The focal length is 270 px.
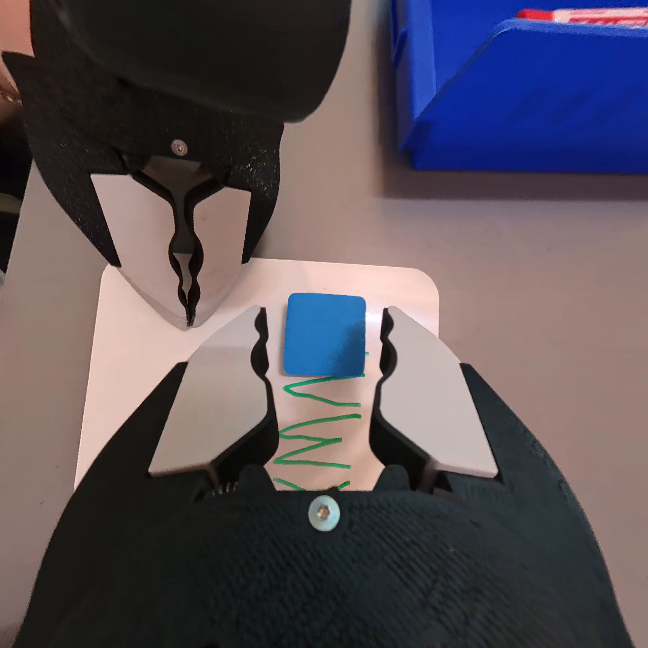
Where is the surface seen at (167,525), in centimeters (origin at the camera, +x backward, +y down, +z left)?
(-4.8, 3.6, 2.8)

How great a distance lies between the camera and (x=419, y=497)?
52 mm

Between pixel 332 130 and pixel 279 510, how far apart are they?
0.237 metres

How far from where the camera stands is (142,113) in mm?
97

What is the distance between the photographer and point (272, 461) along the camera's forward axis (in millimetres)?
177

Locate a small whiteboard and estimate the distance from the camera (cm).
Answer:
(140, 350), 18.0 cm

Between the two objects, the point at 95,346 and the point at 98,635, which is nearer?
the point at 98,635

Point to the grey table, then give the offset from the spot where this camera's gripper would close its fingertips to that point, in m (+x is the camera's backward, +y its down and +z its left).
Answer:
[525, 280], offset (-0.056, -0.025, -0.149)

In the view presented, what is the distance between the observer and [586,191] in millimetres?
211

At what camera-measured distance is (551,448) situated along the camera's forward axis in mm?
190

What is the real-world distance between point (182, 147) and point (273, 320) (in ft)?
0.347

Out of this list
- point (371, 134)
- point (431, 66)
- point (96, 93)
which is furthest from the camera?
point (371, 134)

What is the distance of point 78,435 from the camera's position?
173 mm

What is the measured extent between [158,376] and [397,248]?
0.613 feet

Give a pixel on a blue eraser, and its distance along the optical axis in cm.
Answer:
(324, 334), 16.6 cm

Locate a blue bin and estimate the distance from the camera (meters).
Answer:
(525, 105), 0.139 meters

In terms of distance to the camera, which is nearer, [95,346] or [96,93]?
[96,93]

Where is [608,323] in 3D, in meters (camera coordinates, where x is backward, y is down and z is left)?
(-0.201, 0.000, -0.210)

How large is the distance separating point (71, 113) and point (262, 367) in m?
0.106

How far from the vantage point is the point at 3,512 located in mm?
167

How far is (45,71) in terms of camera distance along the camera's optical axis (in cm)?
8.3
